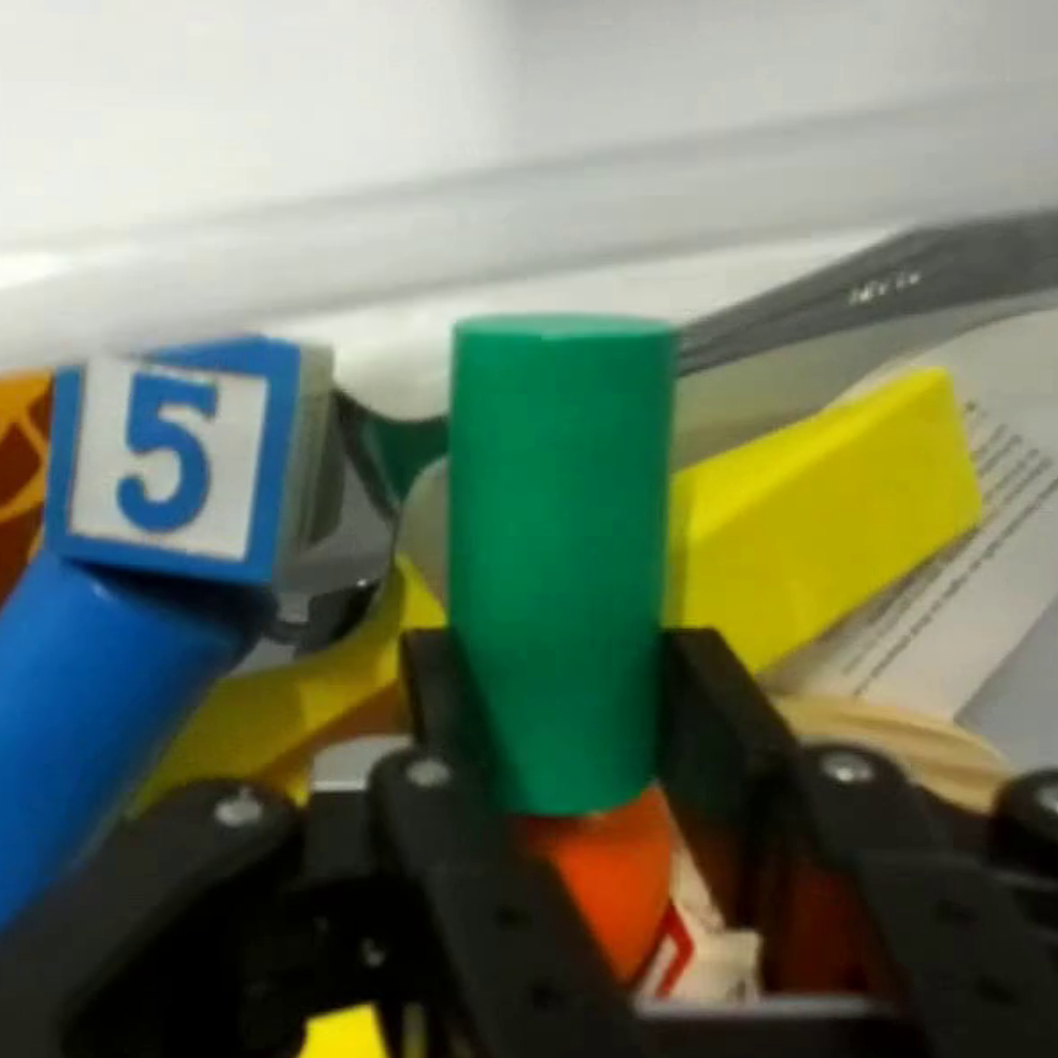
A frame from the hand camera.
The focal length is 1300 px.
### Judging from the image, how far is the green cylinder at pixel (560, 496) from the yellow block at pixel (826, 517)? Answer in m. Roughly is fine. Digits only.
0.06

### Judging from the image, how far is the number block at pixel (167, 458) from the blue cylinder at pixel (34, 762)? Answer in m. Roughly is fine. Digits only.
0.04

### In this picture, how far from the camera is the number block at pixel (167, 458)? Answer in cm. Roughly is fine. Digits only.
16

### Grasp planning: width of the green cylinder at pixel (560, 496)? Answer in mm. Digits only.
27

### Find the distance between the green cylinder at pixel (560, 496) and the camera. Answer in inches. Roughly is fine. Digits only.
6

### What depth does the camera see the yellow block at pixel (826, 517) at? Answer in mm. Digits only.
192

